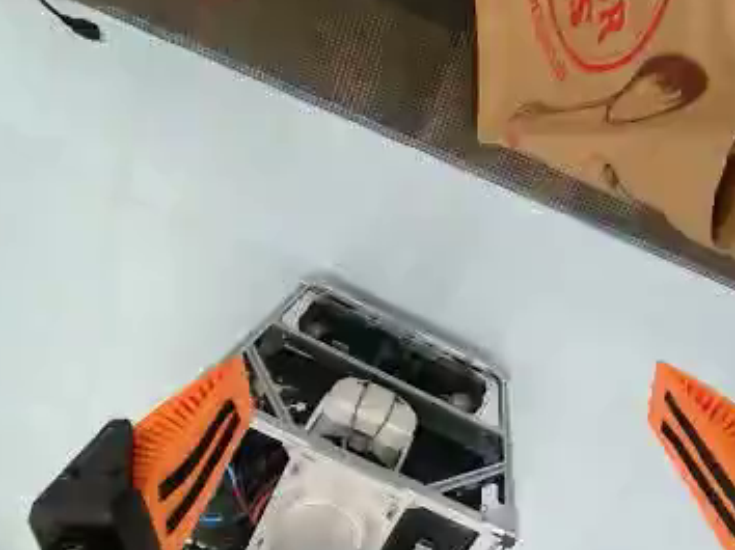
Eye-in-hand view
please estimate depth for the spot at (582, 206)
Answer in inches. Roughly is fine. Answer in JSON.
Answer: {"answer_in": 19}
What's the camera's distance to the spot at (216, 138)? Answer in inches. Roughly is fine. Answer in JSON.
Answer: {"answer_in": 49}
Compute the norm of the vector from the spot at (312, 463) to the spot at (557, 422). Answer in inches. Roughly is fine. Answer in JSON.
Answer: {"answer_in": 33}
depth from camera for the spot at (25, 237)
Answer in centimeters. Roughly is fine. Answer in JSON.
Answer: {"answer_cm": 147}
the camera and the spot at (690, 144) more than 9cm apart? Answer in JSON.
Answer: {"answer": true}
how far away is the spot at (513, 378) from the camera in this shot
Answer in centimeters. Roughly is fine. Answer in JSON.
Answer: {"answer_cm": 127}
